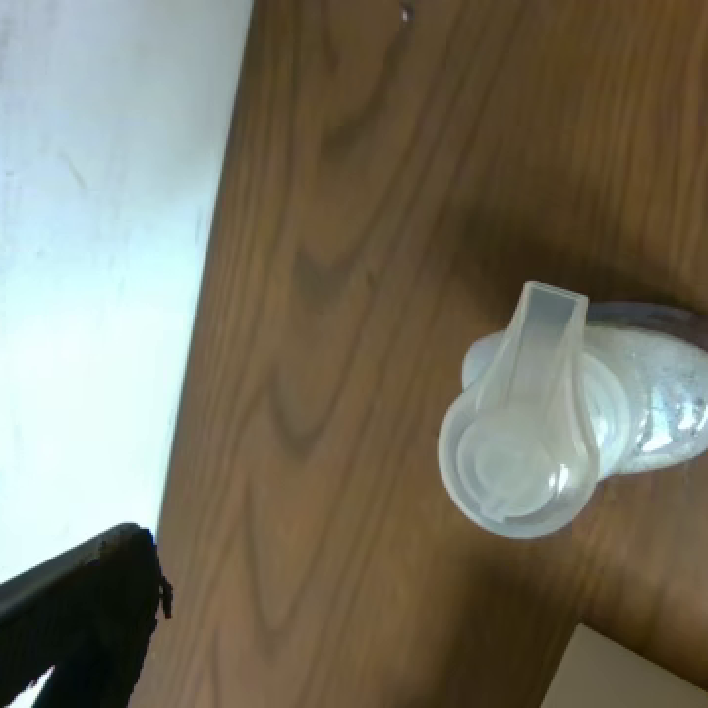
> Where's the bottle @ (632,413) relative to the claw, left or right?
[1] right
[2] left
1
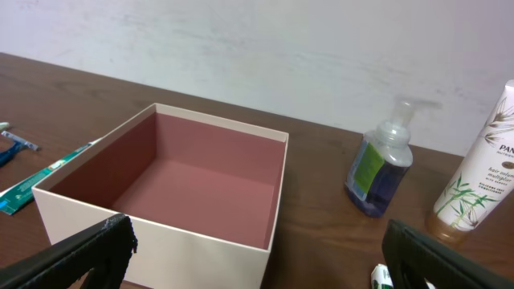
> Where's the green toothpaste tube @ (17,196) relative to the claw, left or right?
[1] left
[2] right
1
